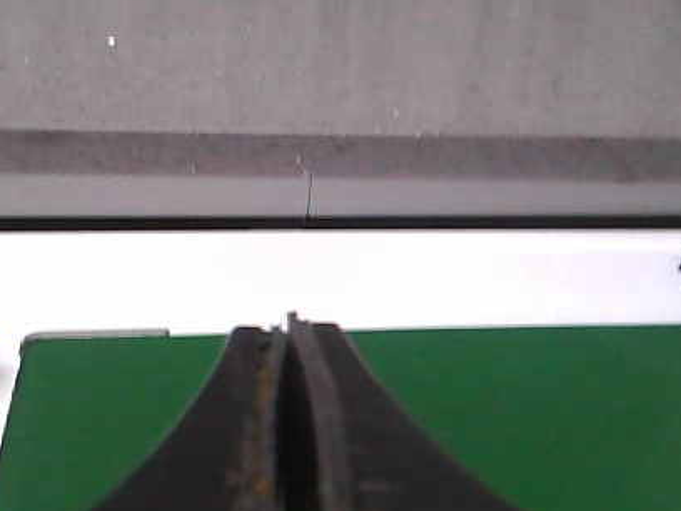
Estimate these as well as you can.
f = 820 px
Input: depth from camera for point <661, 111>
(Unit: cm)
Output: 65.6 cm
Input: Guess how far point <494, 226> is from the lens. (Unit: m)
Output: 0.681 m
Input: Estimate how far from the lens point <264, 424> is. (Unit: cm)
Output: 9.2 cm
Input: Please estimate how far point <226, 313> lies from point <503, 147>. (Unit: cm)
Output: 23.8 cm
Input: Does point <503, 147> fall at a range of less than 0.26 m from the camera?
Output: No
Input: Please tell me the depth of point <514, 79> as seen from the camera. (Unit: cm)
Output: 68.2 cm
